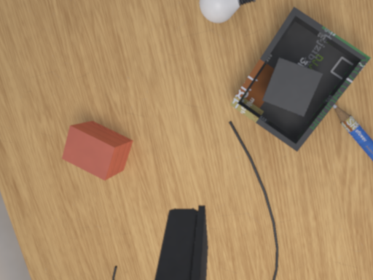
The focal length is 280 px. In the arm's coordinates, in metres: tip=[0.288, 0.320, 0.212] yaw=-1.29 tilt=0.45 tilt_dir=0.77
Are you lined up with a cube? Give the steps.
Cube: pixel (292, 87)
Spot straight below the gripper: (312, 130)
Offset right in the picture ≈ -0.022 m
Offset up in the picture ≈ 0.045 m
Picture right, in the arm's axes = (cos(yaw), sin(yaw)) = (cos(-1.29), sin(-1.29)) = (0.277, -0.961)
Picture up, in the arm's axes = (-sin(yaw), cos(yaw)) = (0.961, 0.277)
Move = offset right · picture right + offset up · picture up = -0.022 · (0.277, -0.961) + 0.045 · (0.961, 0.277) = (0.037, 0.034) m
Goal = tip + move = (0.288, 0.320) + (0.037, 0.034) = (0.325, 0.354) m
Length of the move = √(0.037² + 0.034²) = 0.050 m
Lined up (within 0.02 m)? 0.050 ≥ 0.02, so no
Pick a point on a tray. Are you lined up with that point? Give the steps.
Tray: pixel (311, 54)
Spot straight below the gripper: (312, 130)
Offset right in the picture ≈ -0.004 m
Offset up in the picture ≈ 0.078 m
Picture right, in the arm's axes = (cos(yaw), sin(yaw)) = (cos(-1.29), sin(-1.29)) = (0.277, -0.961)
Picture up, in the arm's axes = (-sin(yaw), cos(yaw)) = (0.961, 0.277)
Move = offset right · picture right + offset up · picture up = -0.004 · (0.277, -0.961) + 0.078 · (0.961, 0.277) = (0.074, 0.025) m
Goal = tip + move = (0.288, 0.320) + (0.074, 0.025) = (0.362, 0.345) m
Length of the move = √(0.074² + 0.025²) = 0.078 m
Lined up (within 0.02 m)? 0.078 ≥ 0.02, so no
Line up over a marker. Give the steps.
Marker: pixel (368, 146)
Spot straight below the gripper: (312, 130)
Offset right in the picture ≈ 0.060 m
Offset up in the picture ≈ -0.018 m
Picture right, in the arm's axes = (cos(yaw), sin(yaw)) = (cos(-1.29), sin(-1.29)) = (0.277, -0.961)
Picture up, in the arm's axes = (-sin(yaw), cos(yaw)) = (0.961, 0.277)
Move = offset right · picture right + offset up · picture up = 0.060 · (0.277, -0.961) + (-0.018) · (0.961, 0.277) = (-0.001, -0.063) m
Goal = tip + move = (0.288, 0.320) + (-0.001, -0.063) = (0.287, 0.257) m
Length of the move = √((-0.001)² + (-0.063)²) = 0.063 m
Lined up before moving (within 0.02 m)? 0.063 ≥ 0.02, so no
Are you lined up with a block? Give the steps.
Block: pixel (97, 149)
Spot straight below the gripper: (312, 130)
Offset right in the picture ≈ -0.250 m
Offset up in the picture ≈ -0.031 m
Picture right, in the arm's axes = (cos(yaw), sin(yaw)) = (cos(-1.29), sin(-1.29)) = (0.277, -0.961)
Picture up, in the arm's axes = (-sin(yaw), cos(yaw)) = (0.961, 0.277)
Move = offset right · picture right + offset up · picture up = -0.250 · (0.277, -0.961) + (-0.031) · (0.961, 0.277) = (-0.099, 0.232) m
Goal = tip + move = (0.288, 0.320) + (-0.099, 0.232) = (0.189, 0.552) m
Length of the move = √((-0.099)² + 0.232²) = 0.252 m
Lined up (within 0.02 m)? 0.252 ≥ 0.02, so no
